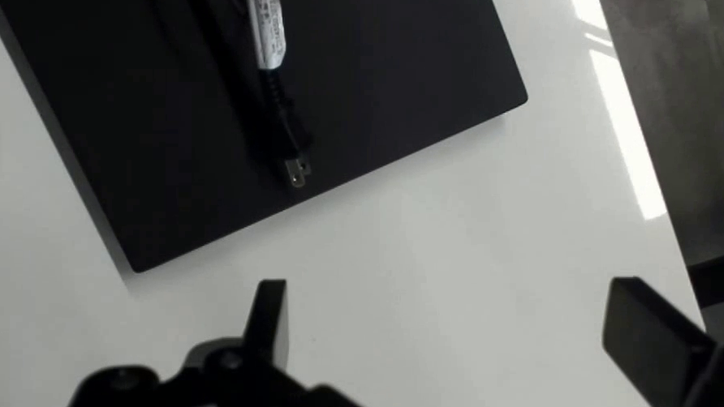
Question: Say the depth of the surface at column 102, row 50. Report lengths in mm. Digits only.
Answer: 292

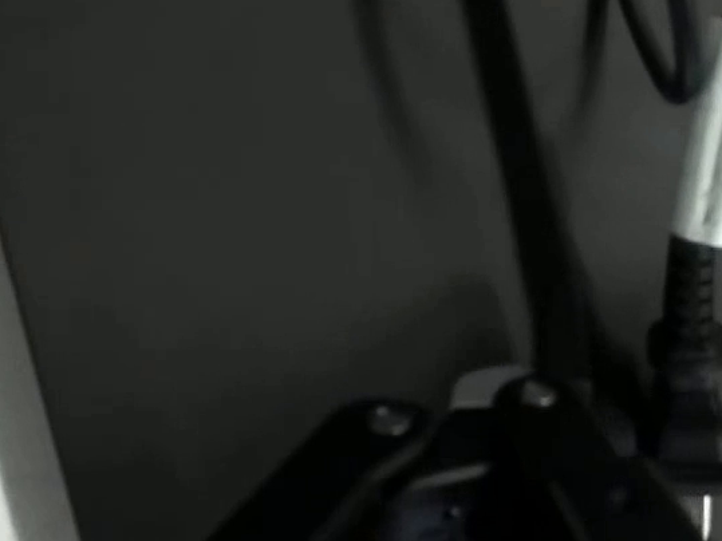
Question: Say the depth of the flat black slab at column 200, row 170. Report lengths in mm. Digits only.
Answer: 175

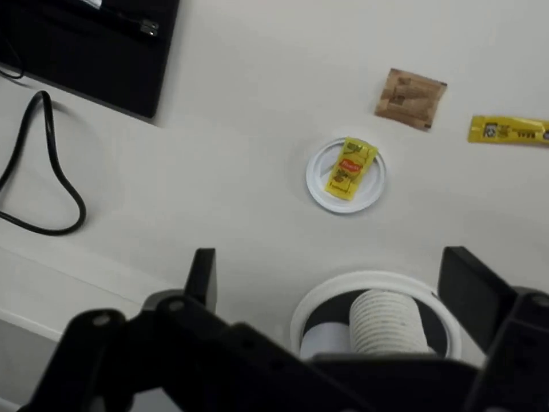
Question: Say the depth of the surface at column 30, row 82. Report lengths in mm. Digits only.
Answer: 508

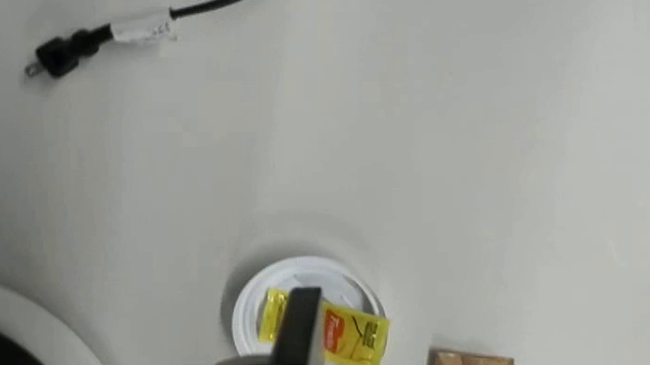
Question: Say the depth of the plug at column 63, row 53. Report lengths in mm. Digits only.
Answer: 396

